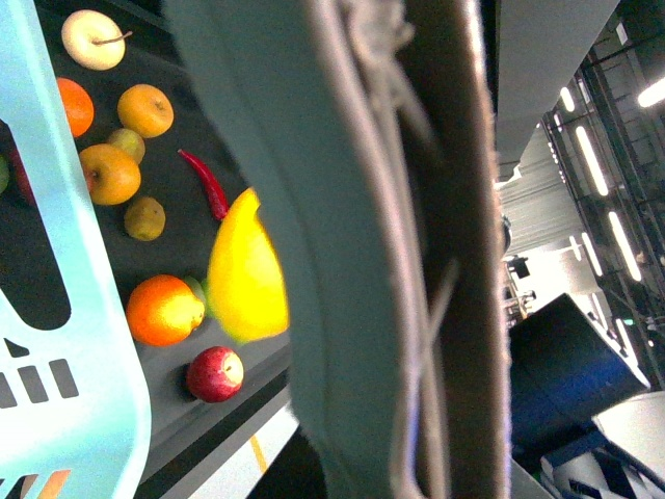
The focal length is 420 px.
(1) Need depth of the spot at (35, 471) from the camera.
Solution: 20.8 cm
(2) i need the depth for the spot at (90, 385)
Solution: 19.5 cm
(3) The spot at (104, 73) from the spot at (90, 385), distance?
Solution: 59.5 cm
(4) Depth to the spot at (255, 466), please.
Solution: 6.7 cm
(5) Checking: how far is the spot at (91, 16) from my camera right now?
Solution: 57.6 cm
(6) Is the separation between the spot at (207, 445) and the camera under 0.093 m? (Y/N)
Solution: Y
